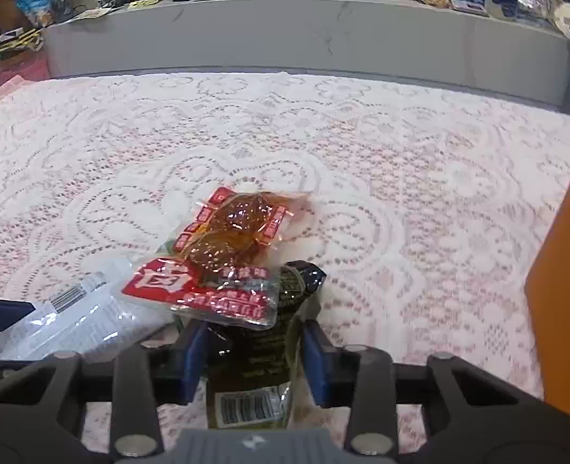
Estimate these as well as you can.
The spot at pixel [234, 78] lies at roughly 0.449 m from the camera.
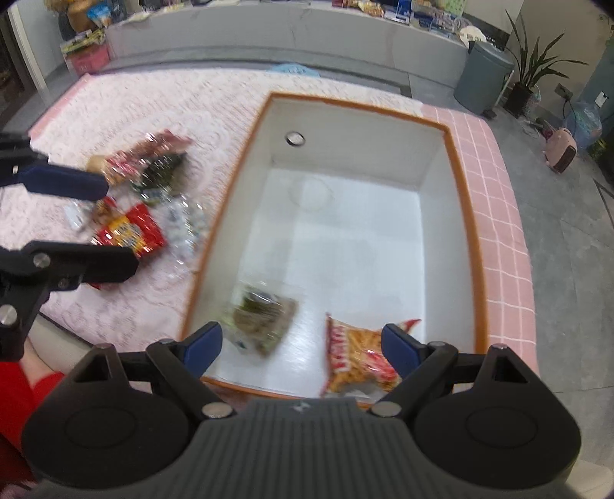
The spot at pixel [408, 72] lies at roughly 1.351 m from the camera.
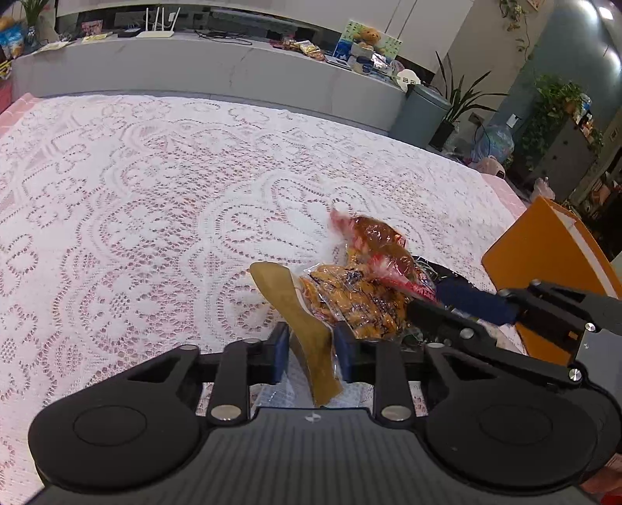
The spot at pixel [297, 394] lies at roughly 0.157 m from the camera.
